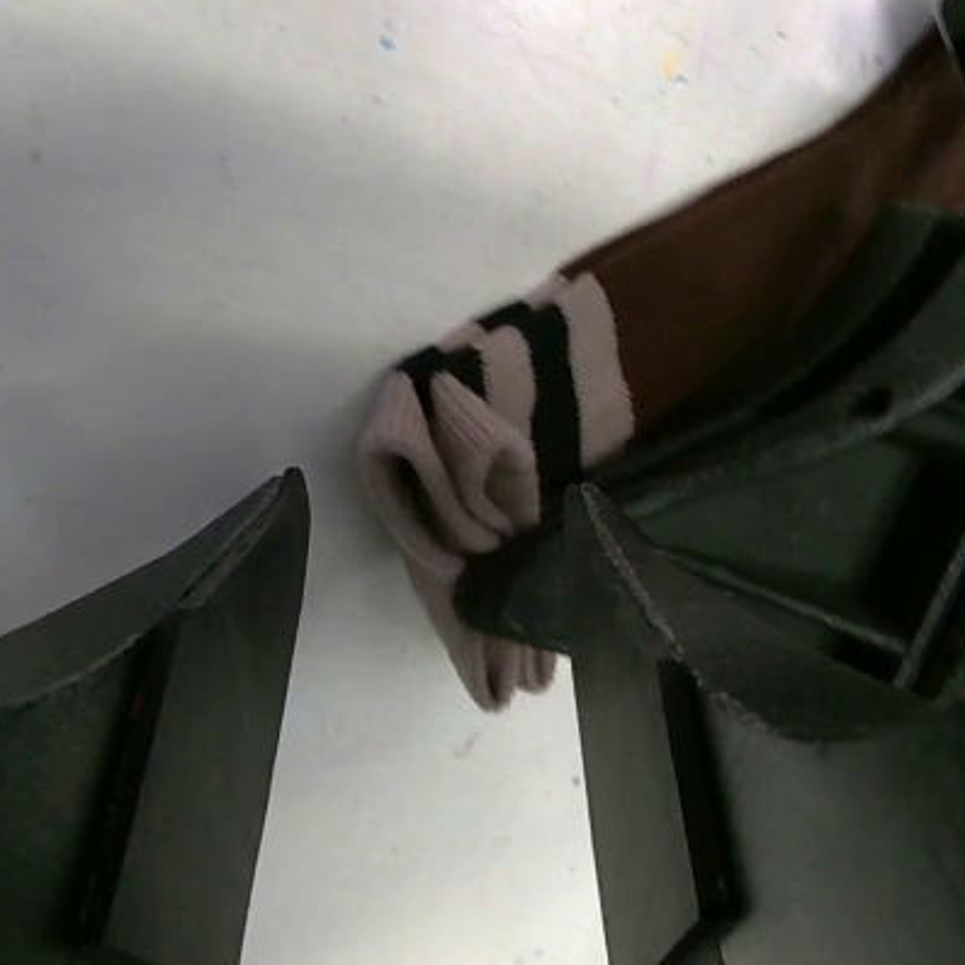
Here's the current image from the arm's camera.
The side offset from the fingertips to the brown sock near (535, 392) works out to 18 millimetres to the right.
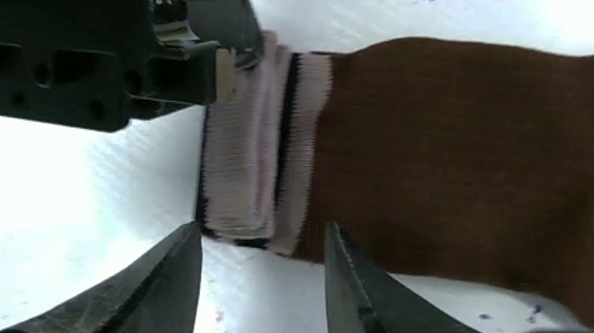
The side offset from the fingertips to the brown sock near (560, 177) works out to 94 millimetres to the right.
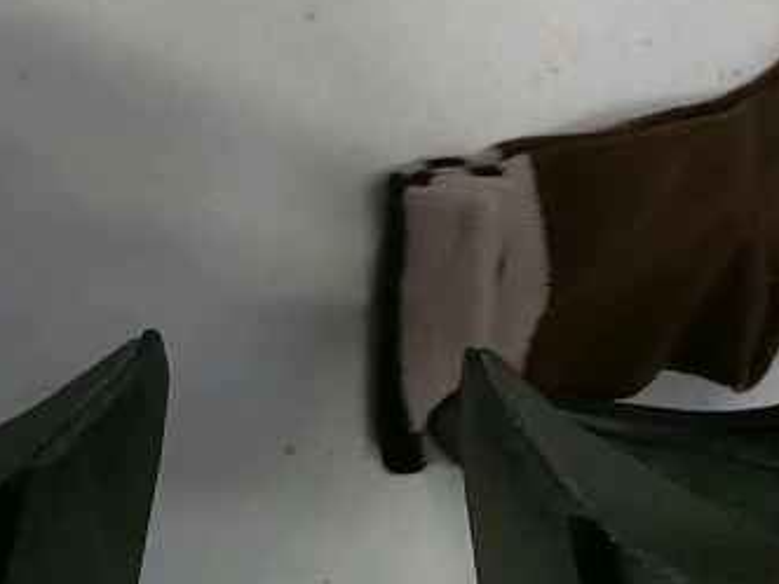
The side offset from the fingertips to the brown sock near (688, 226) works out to 99 millimetres to the right.
